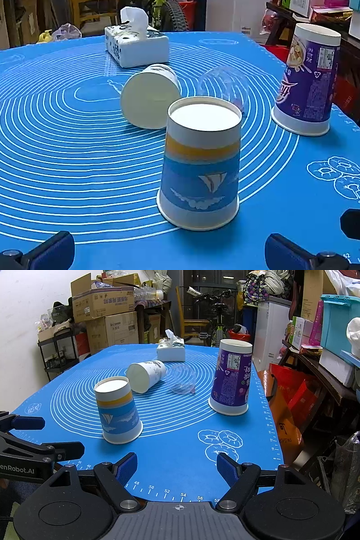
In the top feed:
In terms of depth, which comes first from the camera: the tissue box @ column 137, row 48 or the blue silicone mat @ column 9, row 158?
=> The blue silicone mat.
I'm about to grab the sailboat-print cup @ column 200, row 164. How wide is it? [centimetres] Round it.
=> 5 centimetres.
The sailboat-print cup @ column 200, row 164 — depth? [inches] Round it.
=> 8 inches.
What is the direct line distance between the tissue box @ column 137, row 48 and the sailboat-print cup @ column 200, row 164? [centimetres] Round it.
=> 35 centimetres.
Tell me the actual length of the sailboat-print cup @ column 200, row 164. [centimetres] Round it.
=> 10 centimetres.
